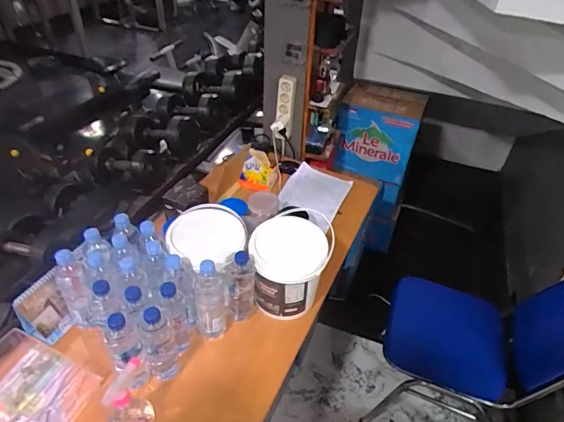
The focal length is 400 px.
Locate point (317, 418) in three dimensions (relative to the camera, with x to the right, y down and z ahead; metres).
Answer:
(0.152, 0.882, 1.707)

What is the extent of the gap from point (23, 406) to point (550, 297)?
1.635 meters

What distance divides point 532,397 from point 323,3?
1487 mm

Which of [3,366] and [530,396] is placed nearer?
[3,366]

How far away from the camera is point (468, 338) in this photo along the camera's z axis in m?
1.616

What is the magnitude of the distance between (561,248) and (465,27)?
3.873 ft

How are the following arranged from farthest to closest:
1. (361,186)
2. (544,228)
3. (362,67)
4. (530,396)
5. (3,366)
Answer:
(544,228) → (362,67) → (361,186) → (530,396) → (3,366)

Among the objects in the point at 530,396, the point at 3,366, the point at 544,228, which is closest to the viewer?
the point at 3,366

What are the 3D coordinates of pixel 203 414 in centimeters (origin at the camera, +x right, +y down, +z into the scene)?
(-17.3, 44.9, 88.3)

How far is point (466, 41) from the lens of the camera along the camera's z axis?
5.201 ft

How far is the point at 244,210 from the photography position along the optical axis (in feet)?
4.123

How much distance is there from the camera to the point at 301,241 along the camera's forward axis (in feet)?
3.335

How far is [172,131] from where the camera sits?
59.88 inches

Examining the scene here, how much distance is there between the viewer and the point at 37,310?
0.958m

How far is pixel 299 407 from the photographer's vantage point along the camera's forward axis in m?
1.748

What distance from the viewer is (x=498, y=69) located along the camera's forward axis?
5.276 ft

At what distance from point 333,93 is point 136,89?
3.463 ft

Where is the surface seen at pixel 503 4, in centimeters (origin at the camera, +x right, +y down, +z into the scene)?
(44.8, -41.8, 81.2)

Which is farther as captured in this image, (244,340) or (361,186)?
(361,186)

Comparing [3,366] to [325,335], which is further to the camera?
[325,335]

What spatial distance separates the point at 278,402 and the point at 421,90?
158.8cm

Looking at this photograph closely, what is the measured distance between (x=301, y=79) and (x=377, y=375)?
1.368 meters

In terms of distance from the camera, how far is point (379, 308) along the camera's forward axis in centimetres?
226.4
